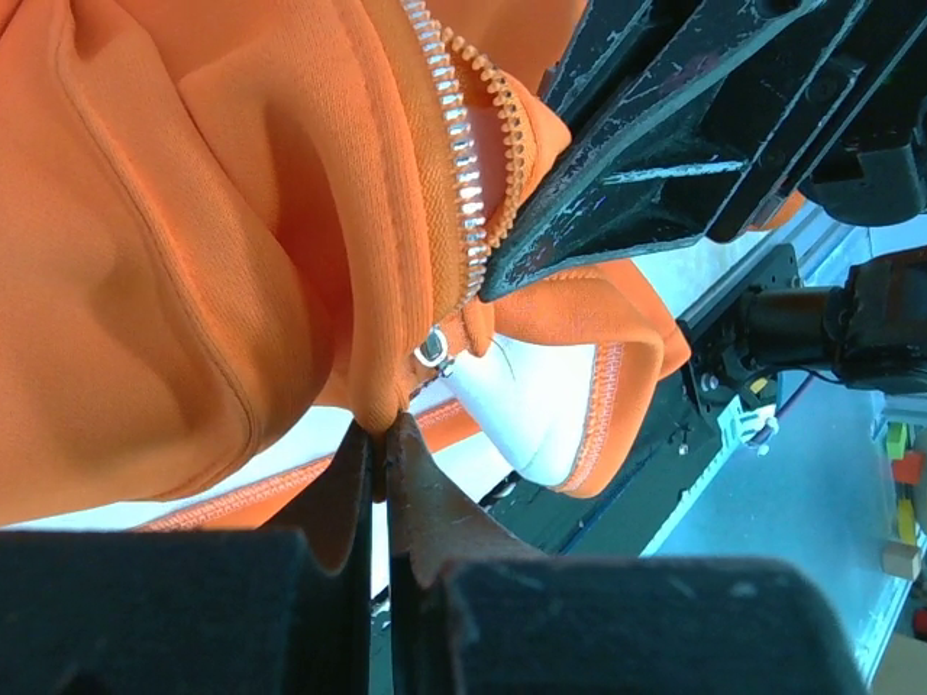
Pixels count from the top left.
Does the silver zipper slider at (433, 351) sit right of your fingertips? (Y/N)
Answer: Y
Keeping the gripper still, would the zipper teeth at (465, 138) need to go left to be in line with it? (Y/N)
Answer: Y
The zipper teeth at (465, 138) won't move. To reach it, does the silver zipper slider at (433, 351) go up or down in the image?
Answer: Up
